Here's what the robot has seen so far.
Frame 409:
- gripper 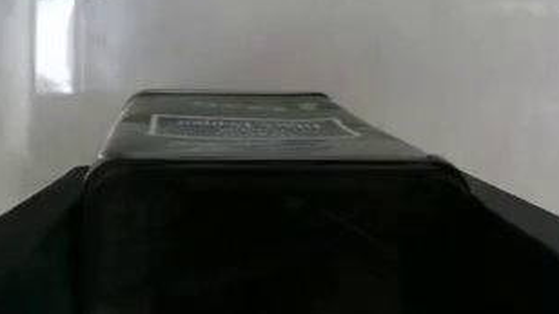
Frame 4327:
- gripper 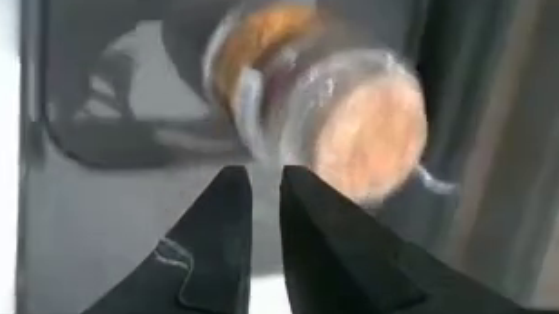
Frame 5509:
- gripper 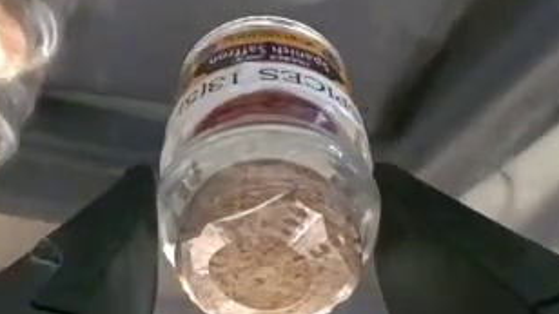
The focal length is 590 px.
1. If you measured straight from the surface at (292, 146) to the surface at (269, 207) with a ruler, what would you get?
11 mm
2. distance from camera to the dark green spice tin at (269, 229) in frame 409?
87 mm
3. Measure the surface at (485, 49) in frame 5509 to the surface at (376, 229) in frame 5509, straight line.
119 mm
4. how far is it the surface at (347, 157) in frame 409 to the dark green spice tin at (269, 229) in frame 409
16 mm
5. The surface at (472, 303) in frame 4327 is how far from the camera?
64 mm
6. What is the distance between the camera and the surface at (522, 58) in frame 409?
205 mm
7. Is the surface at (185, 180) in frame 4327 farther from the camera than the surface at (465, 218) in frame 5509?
yes
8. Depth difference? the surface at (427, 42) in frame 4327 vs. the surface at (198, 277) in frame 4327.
135 mm
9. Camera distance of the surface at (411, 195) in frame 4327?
221 mm
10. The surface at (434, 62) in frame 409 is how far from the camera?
200 mm
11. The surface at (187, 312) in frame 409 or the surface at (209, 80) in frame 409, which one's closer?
the surface at (187, 312) in frame 409
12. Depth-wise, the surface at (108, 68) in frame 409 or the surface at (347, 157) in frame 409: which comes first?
the surface at (347, 157) in frame 409
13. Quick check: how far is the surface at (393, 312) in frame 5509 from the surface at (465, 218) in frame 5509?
22 mm
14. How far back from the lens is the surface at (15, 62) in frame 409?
177 mm
